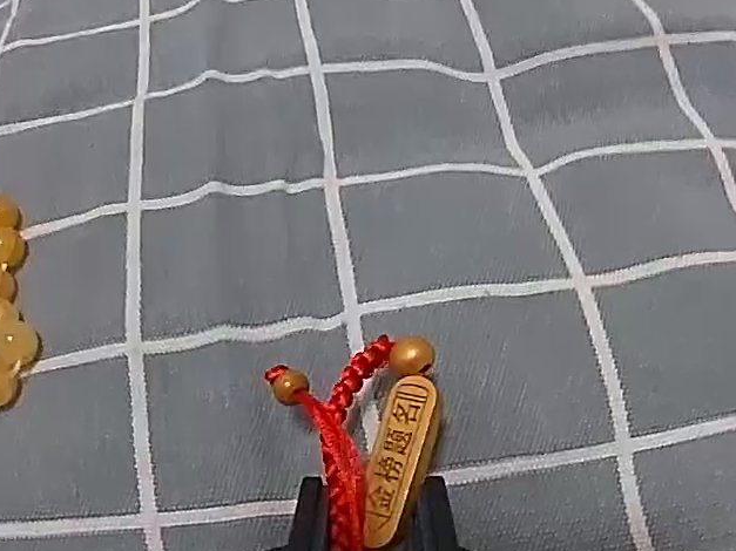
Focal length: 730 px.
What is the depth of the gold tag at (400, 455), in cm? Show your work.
Physical size: about 2.9 cm
Edge pixels: (377, 548), (421, 376)
Apparent size = sqrt((421 - 377)^2 + (548 - 376)^2) = 178 px
Depth = focal length * physical size / apparent size = 730 * 2.9 / 178 = 11.9 cm
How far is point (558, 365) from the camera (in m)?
0.143
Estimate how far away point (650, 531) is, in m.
0.127
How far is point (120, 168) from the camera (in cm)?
16.9
